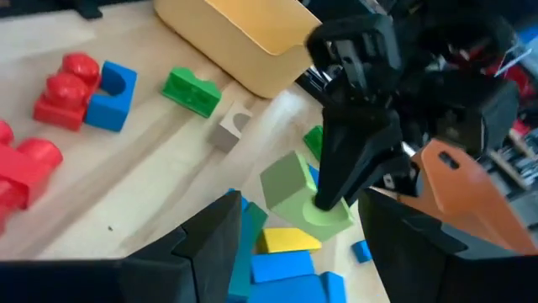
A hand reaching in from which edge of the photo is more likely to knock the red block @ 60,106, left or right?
left
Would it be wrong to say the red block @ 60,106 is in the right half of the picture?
yes
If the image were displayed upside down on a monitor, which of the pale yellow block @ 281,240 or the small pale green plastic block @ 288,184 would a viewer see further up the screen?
the pale yellow block
